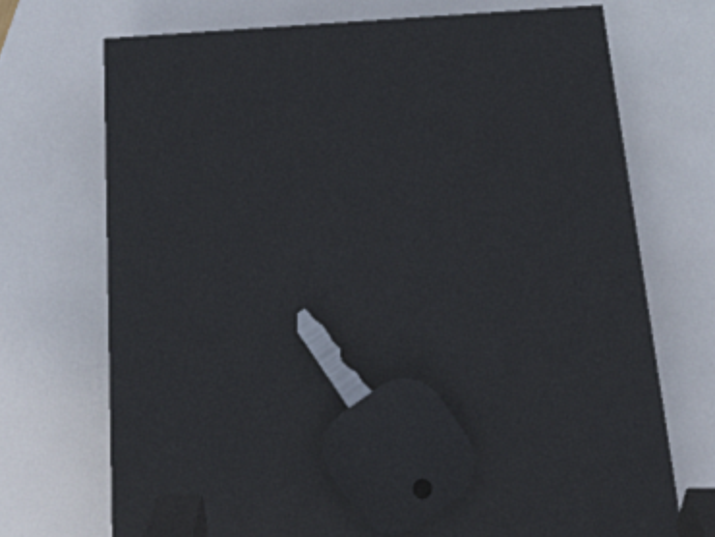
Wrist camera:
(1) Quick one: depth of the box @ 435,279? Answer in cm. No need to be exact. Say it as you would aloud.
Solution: Eighteen centimetres
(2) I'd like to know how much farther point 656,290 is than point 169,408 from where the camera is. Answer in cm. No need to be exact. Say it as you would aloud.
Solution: Three centimetres
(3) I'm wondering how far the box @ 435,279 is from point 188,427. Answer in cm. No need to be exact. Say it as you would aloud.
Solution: Six centimetres
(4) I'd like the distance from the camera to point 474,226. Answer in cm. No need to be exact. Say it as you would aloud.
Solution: Eighteen centimetres
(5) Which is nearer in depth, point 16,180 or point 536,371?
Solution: Point 536,371
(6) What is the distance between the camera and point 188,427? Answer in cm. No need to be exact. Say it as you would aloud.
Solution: Seventeen centimetres
